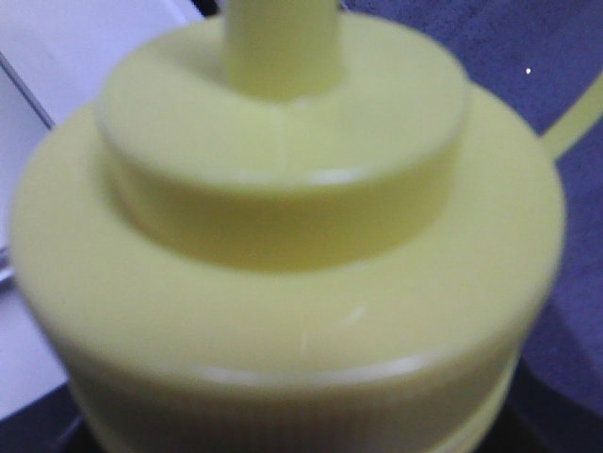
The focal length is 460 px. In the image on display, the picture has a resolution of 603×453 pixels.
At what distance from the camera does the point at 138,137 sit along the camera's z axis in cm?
6.6

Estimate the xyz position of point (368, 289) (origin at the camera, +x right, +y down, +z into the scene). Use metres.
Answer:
(0.010, 0.010, 0.064)

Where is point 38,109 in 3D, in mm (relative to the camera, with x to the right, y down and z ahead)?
(-115, -46, 206)

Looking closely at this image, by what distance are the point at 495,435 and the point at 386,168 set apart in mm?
40

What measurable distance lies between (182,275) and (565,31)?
0.525 meters

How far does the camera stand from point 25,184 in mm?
72

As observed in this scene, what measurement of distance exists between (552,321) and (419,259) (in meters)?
0.260

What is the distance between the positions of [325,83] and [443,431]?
0.052 metres

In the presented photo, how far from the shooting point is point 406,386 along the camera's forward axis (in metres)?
0.058

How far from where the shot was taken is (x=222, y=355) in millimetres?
56

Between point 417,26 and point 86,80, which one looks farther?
point 417,26

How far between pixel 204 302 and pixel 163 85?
0.035 meters

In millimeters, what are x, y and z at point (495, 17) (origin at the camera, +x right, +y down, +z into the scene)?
(158, -159, 377)

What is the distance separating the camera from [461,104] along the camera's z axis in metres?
0.076

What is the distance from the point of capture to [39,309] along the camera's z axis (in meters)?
0.061

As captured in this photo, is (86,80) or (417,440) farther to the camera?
(86,80)

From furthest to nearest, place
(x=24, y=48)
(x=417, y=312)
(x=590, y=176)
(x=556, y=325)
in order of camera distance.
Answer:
1. (x=590, y=176)
2. (x=556, y=325)
3. (x=24, y=48)
4. (x=417, y=312)

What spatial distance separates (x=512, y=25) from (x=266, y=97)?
39.8 cm

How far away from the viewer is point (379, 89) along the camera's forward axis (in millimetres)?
74

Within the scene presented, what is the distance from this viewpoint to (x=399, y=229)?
0.069 metres

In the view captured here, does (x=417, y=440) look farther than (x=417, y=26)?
No

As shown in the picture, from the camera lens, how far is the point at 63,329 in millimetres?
58

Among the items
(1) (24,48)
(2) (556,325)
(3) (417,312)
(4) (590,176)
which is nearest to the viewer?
(3) (417,312)
